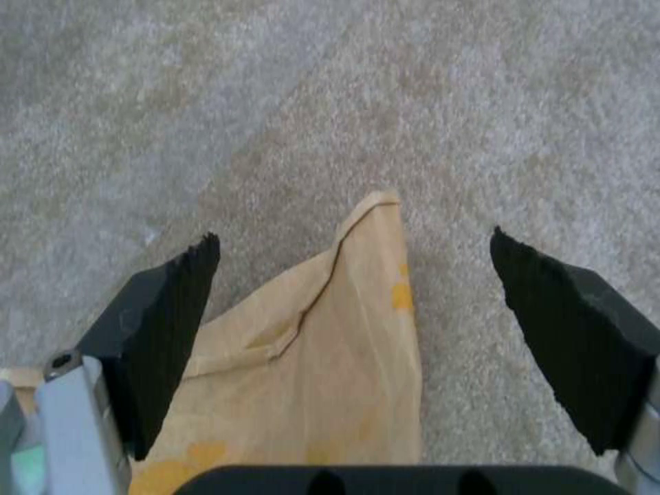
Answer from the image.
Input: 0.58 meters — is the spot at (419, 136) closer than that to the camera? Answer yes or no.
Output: Yes.
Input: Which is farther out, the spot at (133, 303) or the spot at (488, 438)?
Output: The spot at (488, 438).
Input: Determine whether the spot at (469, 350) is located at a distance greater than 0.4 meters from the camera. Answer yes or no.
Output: No.
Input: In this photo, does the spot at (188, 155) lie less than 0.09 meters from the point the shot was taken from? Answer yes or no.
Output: No.
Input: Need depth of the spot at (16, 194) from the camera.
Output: ~0.214 meters.
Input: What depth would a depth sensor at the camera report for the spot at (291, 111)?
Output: ~0.238 meters.
